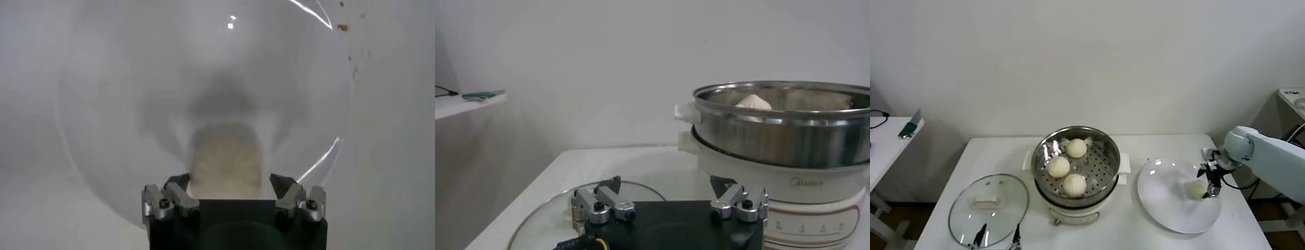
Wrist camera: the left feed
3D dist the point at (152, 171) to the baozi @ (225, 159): 8 cm
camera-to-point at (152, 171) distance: 25 cm
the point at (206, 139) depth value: 26 cm
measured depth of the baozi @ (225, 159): 26 cm
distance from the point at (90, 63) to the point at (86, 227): 18 cm
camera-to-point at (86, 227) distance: 25 cm
